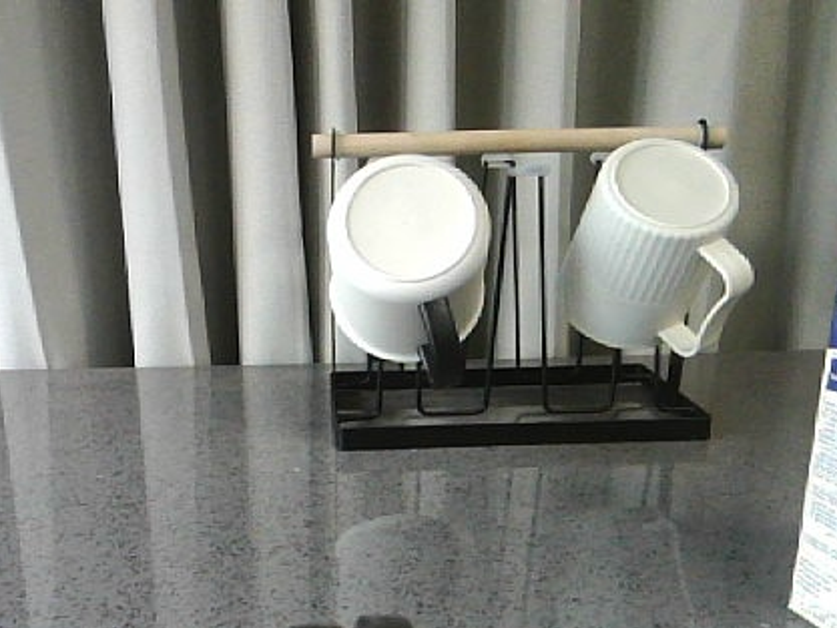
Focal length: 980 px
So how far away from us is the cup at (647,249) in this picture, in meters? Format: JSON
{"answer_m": 0.527}
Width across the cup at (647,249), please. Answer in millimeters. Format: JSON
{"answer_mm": 98}
